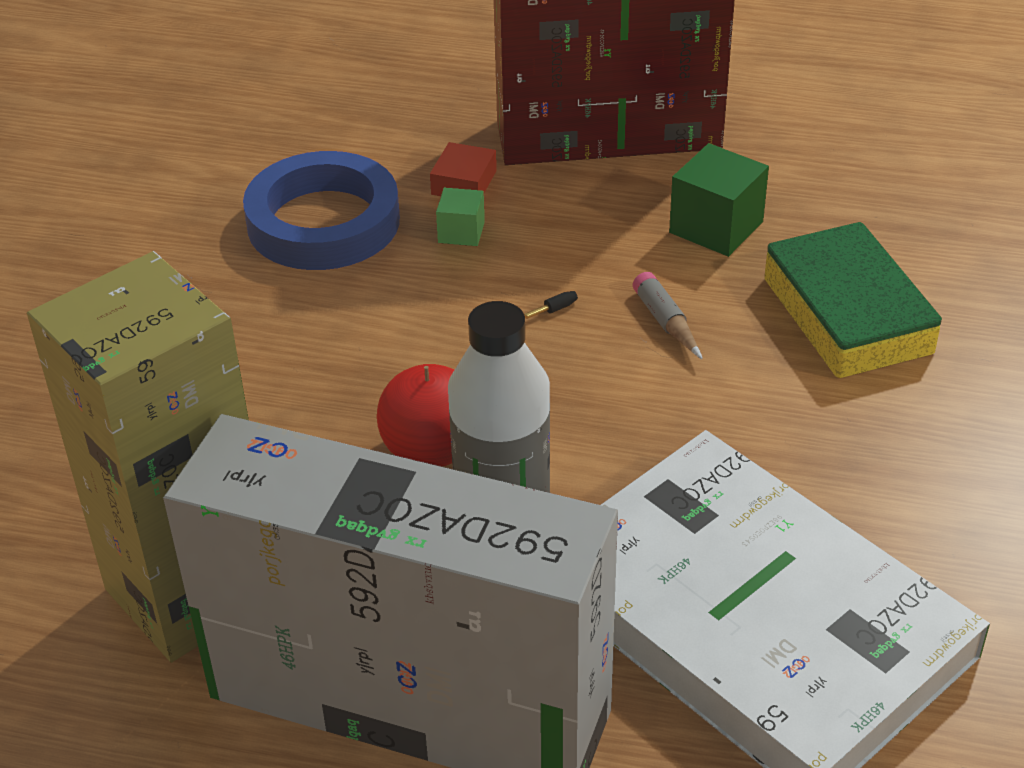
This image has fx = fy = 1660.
- distance from camera to the bottle @ (500, 402), in meters? Roughly is fine.
- It's about 0.88 meters away.
- Of the box @ (397, 598) and the block @ (718, 199), which lies nearer to the camera?
- Looks like the box.
- How far into the scene is the plug @ (554, 303), counting from the camera, in meters? Roughly is fine.
- Depth: 1.11 meters.
- Please tell me the depth of point (729, 647) as seen from the camera. [meters] Roughly is fine.
- About 0.87 meters.
- Depth estimate for point (377, 378), please. [meters] Roughly is fine.
- Estimated at 1.07 meters.
- Depth ordering question: point (652, 23) in front of point (25, 49) relative to the camera? Return a boolean.
- true
- From this vantage point, how far off is point (642, 534), in meters? Roughly is fine.
- Roughly 0.93 meters from the viewpoint.
- Find the depth of point (966, 611). [meters] Roughly is fine.
- It's about 0.88 meters away.
